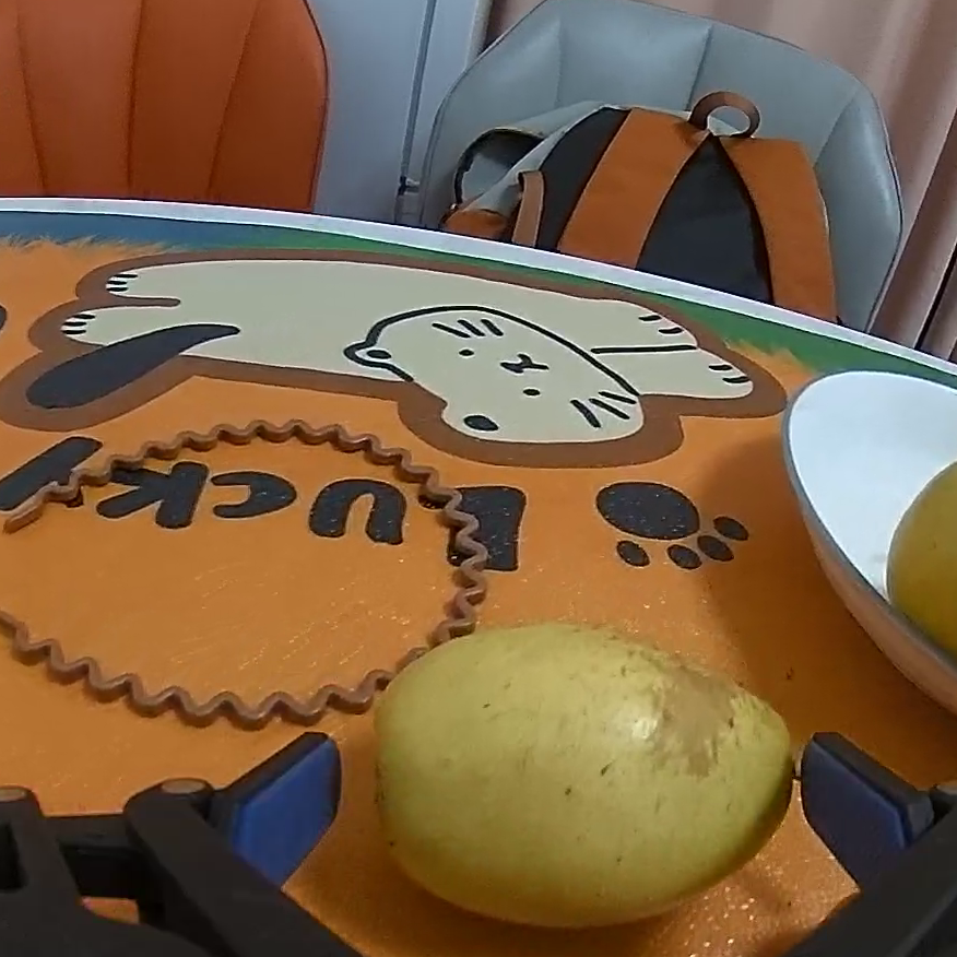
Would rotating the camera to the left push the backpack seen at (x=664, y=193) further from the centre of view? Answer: Yes.
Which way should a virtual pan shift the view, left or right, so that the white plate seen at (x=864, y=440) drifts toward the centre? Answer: Right.
